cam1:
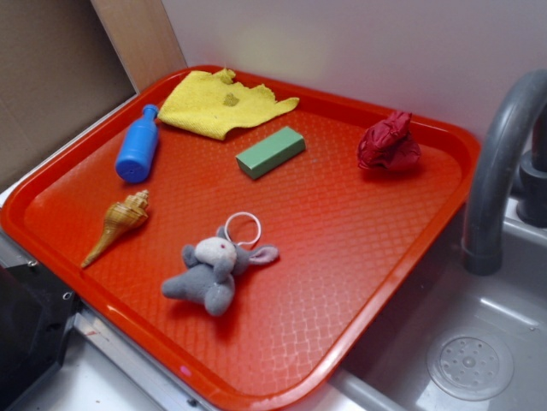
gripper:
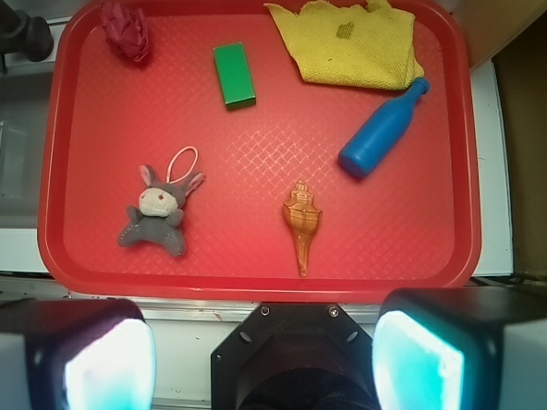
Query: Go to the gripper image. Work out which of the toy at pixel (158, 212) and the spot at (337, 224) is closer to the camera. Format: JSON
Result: {"result": "toy at pixel (158, 212)"}
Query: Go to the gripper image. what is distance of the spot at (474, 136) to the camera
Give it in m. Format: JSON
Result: {"result_m": 0.308}
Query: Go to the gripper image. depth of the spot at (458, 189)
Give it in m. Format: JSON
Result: {"result_m": 0.309}
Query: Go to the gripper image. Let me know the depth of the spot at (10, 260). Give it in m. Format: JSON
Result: {"result_m": 0.295}
